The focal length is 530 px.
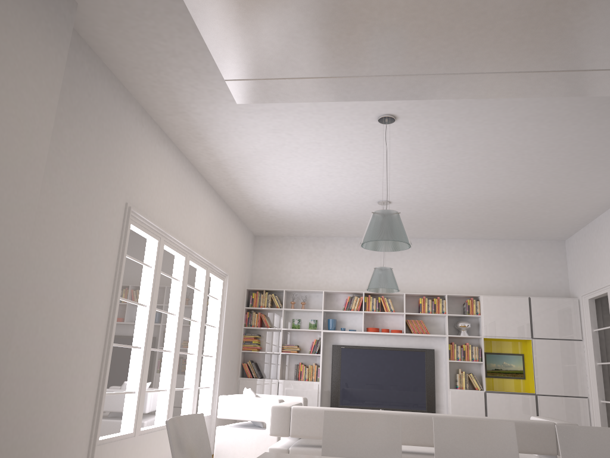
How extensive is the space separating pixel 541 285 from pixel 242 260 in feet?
16.4

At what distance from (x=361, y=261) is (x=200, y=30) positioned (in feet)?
20.7

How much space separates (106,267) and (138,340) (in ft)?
3.43

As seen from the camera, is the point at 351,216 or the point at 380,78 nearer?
the point at 380,78

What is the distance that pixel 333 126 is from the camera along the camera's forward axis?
17.2ft

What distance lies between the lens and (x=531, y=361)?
26.9 ft

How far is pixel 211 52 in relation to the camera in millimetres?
3812

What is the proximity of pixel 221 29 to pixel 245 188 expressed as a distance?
3.72m

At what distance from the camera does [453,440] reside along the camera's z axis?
312cm

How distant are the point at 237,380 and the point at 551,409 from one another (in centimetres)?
483

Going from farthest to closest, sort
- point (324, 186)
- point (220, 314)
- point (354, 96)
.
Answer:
1. point (220, 314)
2. point (324, 186)
3. point (354, 96)

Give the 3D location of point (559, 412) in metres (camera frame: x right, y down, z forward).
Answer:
(3.79, 2.89, 7.86)

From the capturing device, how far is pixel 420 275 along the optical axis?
29.8 ft

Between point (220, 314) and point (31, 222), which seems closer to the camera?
point (31, 222)

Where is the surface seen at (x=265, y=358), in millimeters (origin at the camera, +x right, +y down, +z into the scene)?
(-660, 2380, 8938)

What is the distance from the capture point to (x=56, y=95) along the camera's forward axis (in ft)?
11.2

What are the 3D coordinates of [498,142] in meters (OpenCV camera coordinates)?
(1.98, -0.77, 5.40)

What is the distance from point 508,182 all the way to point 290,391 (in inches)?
183

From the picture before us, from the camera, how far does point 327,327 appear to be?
895 cm

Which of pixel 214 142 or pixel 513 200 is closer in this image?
pixel 214 142

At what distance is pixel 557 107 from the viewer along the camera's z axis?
15.3ft

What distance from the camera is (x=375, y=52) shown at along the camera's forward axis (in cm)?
371

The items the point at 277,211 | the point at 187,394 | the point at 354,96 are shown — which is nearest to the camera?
the point at 354,96
